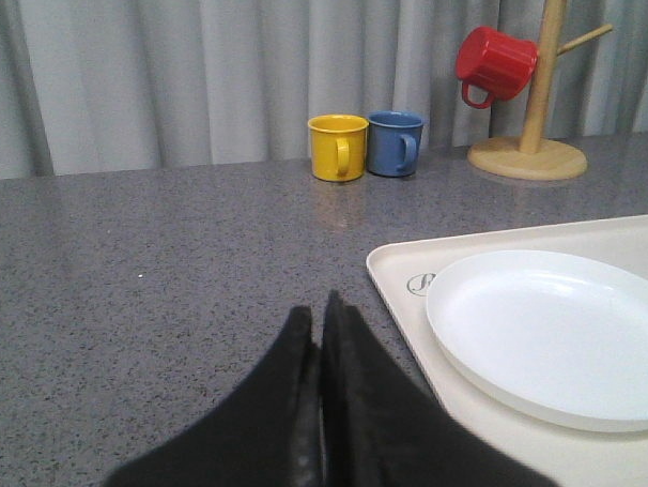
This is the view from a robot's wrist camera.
What depth does the camera see the point at (x=622, y=13) at? (in cm) Digits only.
73.8
Is the point at (x=576, y=321) or is the point at (x=341, y=317) the farther one from the camera?
point at (x=576, y=321)
From the point at (x=622, y=13), how far is the point at (x=576, y=321)? (in cm) Digits only.
57.0
Would you say the point at (x=183, y=347) sits under 20 centimeters away from the camera?
no
Verify: the point at (x=357, y=361) has smaller depth from the camera than the point at (x=263, y=59).
yes
